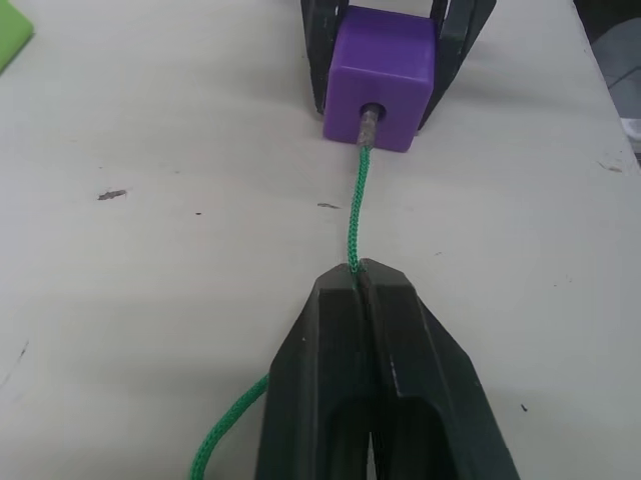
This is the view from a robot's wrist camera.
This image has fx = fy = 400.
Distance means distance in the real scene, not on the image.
### how far away is the point at x=111, y=375 from the point at x=209, y=219
Tell me briefly.
Just about 4.4 centimetres.

### How far away does the point at x=539, y=346 sit from the point where this was shot? Tell me briefly.
The camera is 9.5 centimetres from the point at x=539, y=346.

### Guess how far the point at x=611, y=176 is from the lens. Tell me briefly.
12.6 centimetres.

### Can you tell how far the point at x=14, y=283 is from the camera? Tell me briefly.
The depth is 9.5 centimetres.

### Depth check: is the point at x=111, y=375 in front of the point at x=209, y=219 from the camera's point of view? Write 1 for yes and 0 for no.
1

### Out of the point at x=427, y=132 and the point at x=614, y=417, which is closer in? Tell me briefly.
Going with the point at x=614, y=417.

